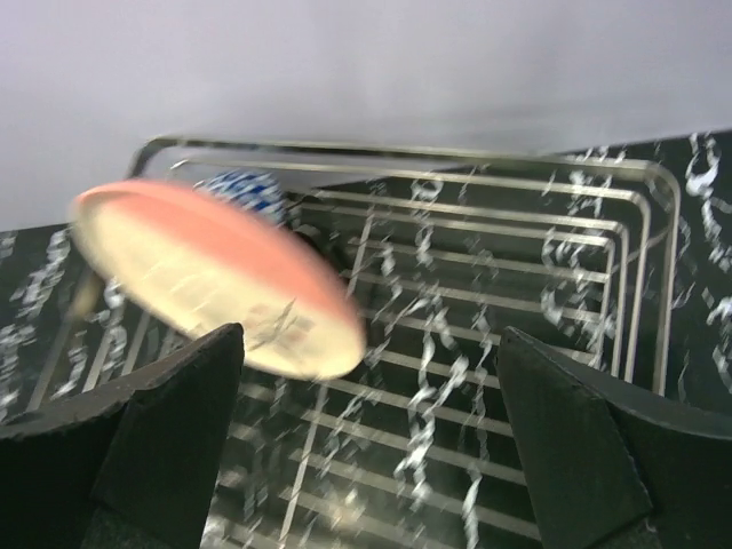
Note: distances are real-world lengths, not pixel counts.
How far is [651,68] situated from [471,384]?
25.5 centimetres

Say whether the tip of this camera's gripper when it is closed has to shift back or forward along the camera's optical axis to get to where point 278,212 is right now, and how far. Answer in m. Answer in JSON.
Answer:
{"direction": "forward", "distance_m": 0.193}

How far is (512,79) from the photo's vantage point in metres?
0.308

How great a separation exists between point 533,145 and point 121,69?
320 mm

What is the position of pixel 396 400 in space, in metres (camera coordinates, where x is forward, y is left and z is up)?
(0.365, -0.021, -0.099)

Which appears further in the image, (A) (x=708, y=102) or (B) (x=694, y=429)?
(A) (x=708, y=102)

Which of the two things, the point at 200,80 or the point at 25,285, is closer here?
the point at 200,80

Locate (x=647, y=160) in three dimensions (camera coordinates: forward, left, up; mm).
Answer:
(363, -227, 97)

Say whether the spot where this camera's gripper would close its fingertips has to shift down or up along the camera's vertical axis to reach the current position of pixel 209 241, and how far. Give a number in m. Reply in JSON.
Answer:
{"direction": "up", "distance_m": 0.041}

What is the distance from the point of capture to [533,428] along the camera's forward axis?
0.115 m

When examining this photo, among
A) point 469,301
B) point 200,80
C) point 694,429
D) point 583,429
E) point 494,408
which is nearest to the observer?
point 694,429

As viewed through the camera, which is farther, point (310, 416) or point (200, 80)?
point (310, 416)

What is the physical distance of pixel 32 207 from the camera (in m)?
0.507

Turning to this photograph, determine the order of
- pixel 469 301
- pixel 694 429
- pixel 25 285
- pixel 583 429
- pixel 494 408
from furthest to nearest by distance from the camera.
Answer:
pixel 25 285 > pixel 469 301 > pixel 494 408 > pixel 583 429 > pixel 694 429

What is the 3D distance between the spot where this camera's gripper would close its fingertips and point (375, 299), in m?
0.247

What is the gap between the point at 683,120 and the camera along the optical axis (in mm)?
345

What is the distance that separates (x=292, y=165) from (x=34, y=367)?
370 mm

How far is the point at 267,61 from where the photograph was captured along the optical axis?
0.293 m

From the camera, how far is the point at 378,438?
1.182 ft

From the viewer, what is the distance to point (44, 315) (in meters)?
0.510

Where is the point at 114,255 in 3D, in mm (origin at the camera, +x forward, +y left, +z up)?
(311, 179, 17)

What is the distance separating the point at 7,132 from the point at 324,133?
0.866 ft

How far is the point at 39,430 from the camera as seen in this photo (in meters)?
0.067

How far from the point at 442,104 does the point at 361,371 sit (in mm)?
222

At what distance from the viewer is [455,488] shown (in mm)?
333

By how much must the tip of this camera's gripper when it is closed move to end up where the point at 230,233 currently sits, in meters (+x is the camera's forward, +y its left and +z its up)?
(0.092, 0.074, 0.044)
